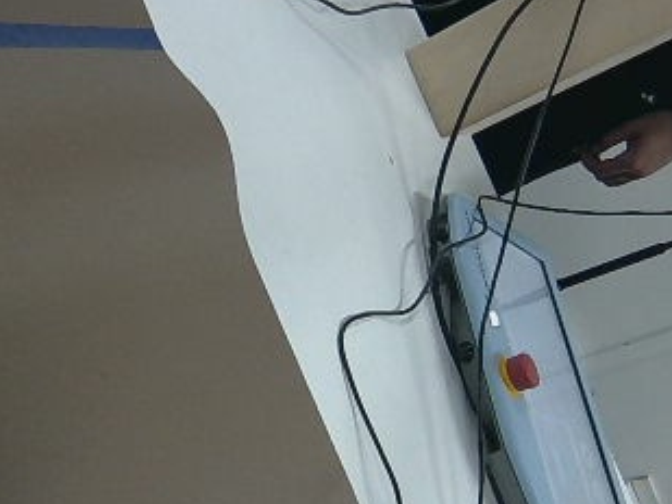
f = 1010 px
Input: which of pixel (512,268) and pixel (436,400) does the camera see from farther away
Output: Pixel (512,268).
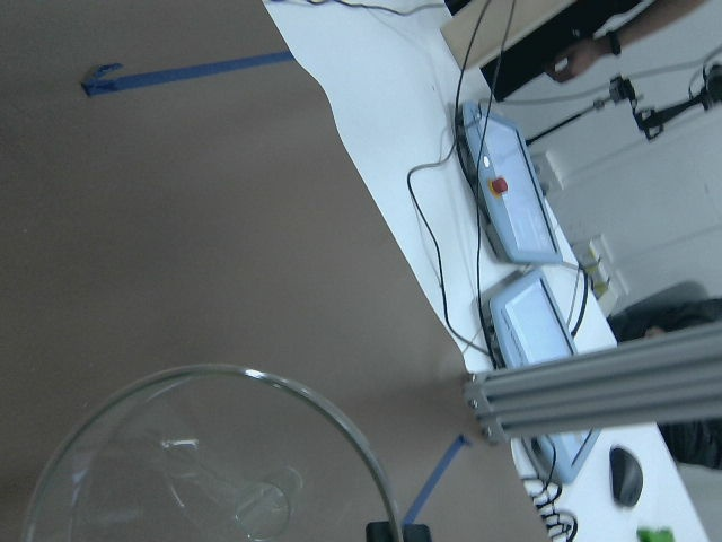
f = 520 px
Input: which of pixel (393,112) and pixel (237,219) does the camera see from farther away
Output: Pixel (393,112).
